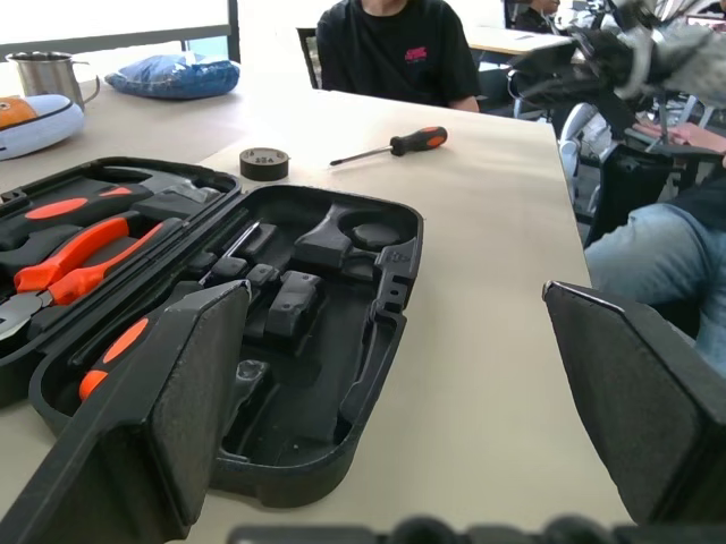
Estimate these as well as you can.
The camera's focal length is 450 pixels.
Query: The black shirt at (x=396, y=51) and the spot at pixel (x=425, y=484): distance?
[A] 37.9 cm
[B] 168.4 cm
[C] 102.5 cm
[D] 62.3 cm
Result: C
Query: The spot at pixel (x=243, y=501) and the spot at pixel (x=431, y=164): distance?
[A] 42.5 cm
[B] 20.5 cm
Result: A
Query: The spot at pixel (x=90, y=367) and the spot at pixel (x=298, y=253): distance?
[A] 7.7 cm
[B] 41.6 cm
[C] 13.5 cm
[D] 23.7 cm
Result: C
